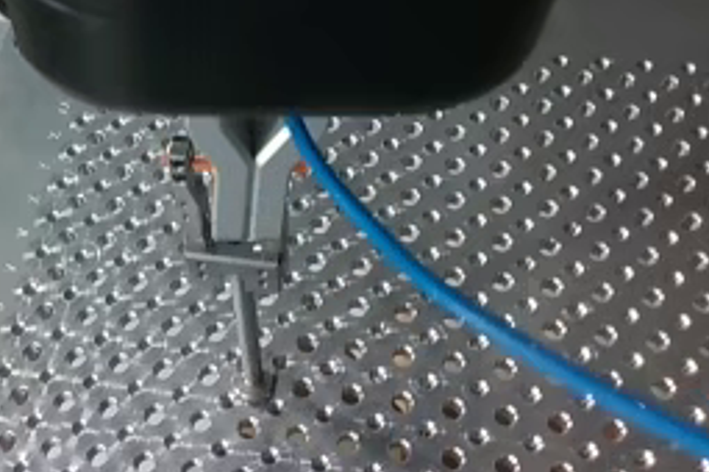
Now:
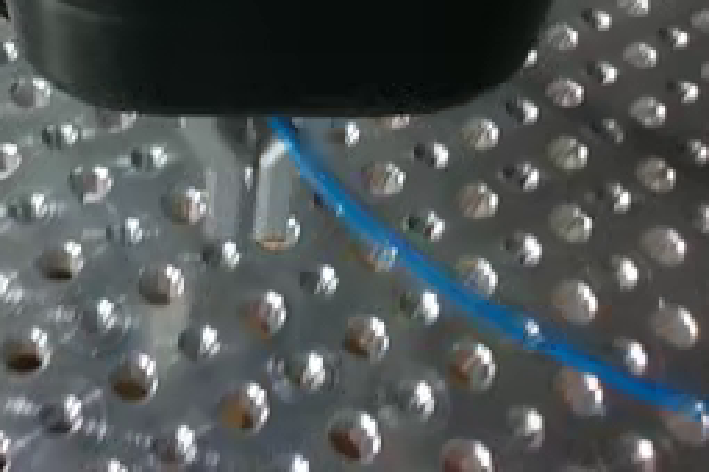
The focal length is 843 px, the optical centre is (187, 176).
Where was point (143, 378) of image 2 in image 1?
out of view
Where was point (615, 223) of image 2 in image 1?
out of view
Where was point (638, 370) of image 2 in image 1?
out of view
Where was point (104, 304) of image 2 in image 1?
out of view
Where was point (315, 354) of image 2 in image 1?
out of view
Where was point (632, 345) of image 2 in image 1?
out of view
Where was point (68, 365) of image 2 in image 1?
out of view
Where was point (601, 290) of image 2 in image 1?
out of view
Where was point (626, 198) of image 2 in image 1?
out of view
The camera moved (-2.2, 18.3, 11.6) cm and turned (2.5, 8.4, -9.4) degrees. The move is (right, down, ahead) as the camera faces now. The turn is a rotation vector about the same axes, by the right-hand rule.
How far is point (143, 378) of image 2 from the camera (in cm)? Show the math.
Match in image 1: out of view, so can't triangulate
Depth by eye ≈ 15.3 cm
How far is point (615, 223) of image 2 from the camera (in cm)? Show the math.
Match in image 1: out of view, so can't triangulate
Depth by eye ≈ 18.3 cm
